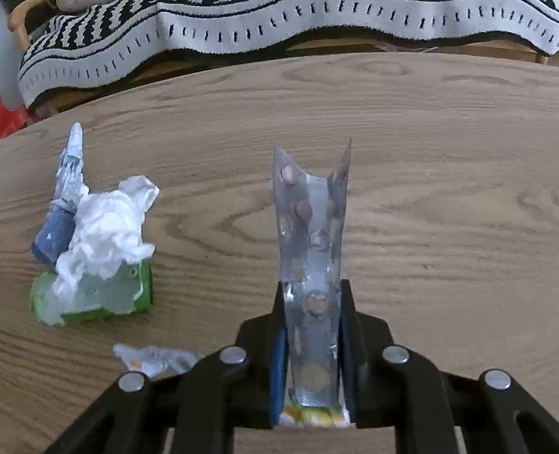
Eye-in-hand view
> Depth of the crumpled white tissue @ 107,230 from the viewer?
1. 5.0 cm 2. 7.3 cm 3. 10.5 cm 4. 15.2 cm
4
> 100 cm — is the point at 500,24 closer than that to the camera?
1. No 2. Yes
2
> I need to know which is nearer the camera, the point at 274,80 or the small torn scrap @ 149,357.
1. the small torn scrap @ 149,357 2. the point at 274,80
1
